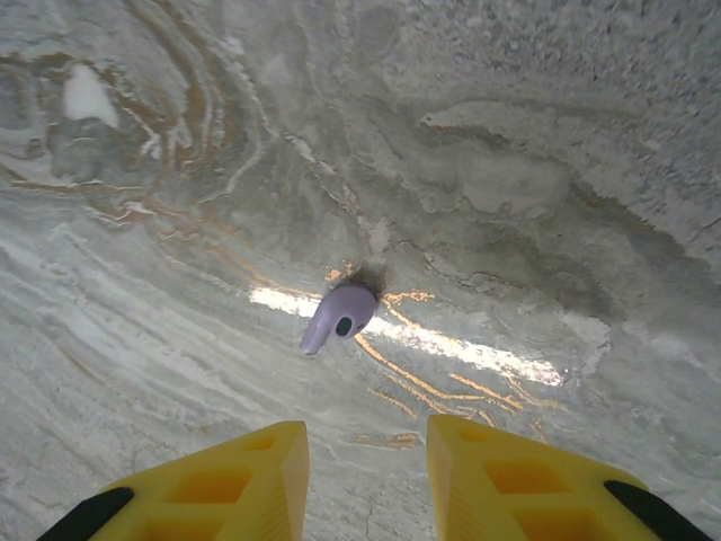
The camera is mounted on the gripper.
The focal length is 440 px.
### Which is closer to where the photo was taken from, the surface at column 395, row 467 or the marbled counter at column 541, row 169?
The marbled counter at column 541, row 169

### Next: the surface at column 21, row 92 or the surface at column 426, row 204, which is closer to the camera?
The surface at column 426, row 204

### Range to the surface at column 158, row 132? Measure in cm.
13.6 cm

